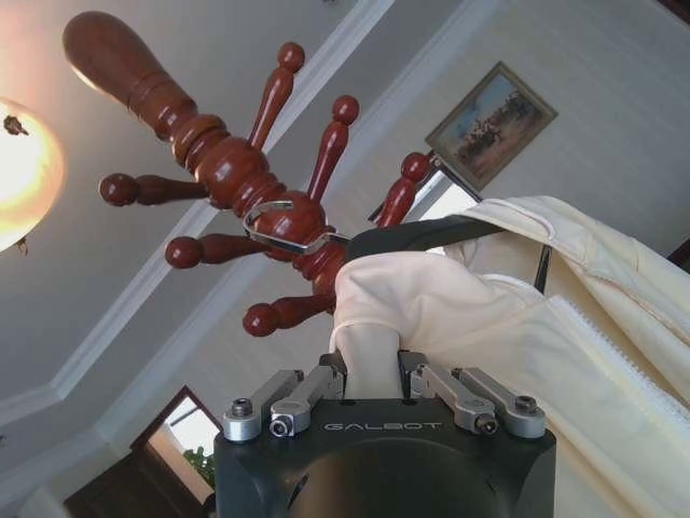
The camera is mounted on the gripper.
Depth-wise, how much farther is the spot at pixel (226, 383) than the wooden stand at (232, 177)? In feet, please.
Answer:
11.8 feet
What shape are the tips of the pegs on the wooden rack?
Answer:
The tips of the pegs are rounded, like small balls.
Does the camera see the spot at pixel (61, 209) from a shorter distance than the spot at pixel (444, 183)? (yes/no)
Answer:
yes
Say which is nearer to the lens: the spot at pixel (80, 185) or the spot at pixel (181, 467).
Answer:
the spot at pixel (80, 185)
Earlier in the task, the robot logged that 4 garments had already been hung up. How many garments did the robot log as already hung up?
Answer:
4 garments
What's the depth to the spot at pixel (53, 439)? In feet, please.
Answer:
11.8 feet
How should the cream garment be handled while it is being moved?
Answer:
Grip it gently and avoid snagging it.
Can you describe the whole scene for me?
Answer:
A gripper marked GALBOT is holding a cream garment that is on a dark hanger with a metal hook. Behind it is a glossy reddish-brown wooden stand with several pegs. The room has a lit ceiling lamp, pale walls with white moulding and a framed picture.
